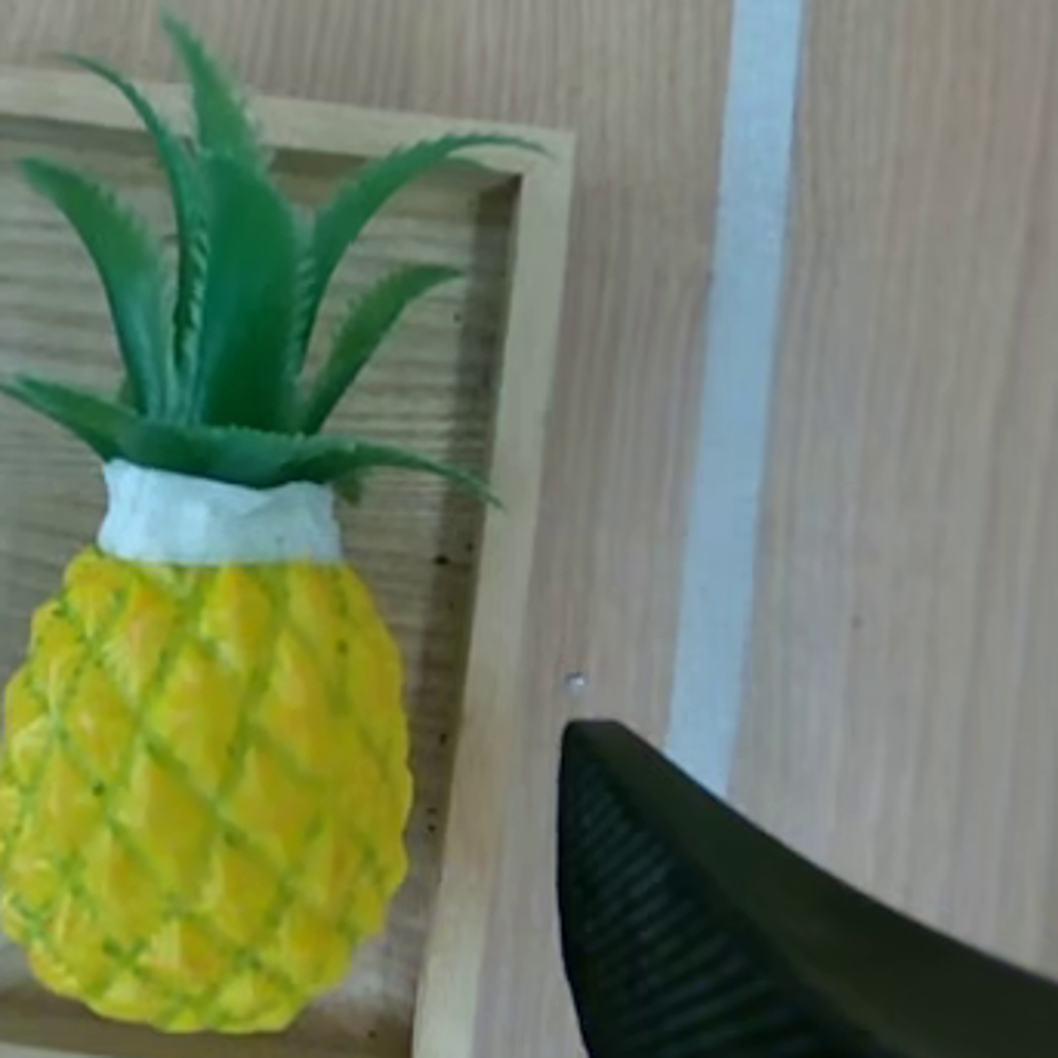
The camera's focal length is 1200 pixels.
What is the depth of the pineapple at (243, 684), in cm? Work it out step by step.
Real size: about 12.2 cm
Endpoints: (211, 58), (261, 1031)
Size in the image = sqrt((261 - 211)^2 + (1031 - 58)^2) = 974 px
Distance from the camera = focal length * real size / size in the image = 1200 * 12.2 / 974 = 15.0 cm
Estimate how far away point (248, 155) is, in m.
0.149
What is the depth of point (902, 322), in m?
0.208
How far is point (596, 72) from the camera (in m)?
0.212
